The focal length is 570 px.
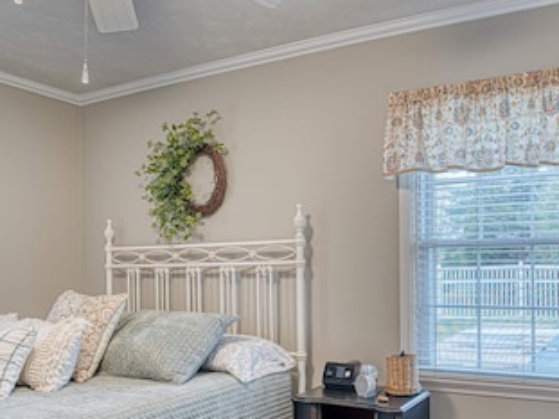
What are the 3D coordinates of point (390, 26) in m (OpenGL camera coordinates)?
(0.59, 0.94, -3.00)

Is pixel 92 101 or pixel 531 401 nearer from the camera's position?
pixel 531 401

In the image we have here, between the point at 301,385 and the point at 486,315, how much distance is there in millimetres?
1090

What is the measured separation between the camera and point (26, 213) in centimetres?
402

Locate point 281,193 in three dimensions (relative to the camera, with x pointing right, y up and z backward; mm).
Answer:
(25, 85, -3345)

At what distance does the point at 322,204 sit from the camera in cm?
318

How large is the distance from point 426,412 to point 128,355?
4.80 feet

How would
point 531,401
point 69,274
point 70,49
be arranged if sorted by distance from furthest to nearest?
point 69,274, point 70,49, point 531,401

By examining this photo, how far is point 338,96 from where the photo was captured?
3186 mm

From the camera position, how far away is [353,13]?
2923mm

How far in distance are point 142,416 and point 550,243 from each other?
1.89 metres

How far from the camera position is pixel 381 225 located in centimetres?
296

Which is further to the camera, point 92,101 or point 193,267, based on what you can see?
point 92,101

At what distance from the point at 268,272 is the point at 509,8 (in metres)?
1.86

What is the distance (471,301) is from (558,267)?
1.43 feet

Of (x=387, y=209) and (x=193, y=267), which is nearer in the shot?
(x=387, y=209)

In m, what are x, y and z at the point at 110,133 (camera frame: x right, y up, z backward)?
(-1.14, 0.50, -4.23)

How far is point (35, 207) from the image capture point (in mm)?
4076

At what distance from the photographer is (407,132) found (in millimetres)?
2810

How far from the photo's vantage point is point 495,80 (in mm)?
2615

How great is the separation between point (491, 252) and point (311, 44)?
1.53m

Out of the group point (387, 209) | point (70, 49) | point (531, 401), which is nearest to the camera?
point (531, 401)

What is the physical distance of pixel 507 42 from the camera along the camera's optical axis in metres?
2.69
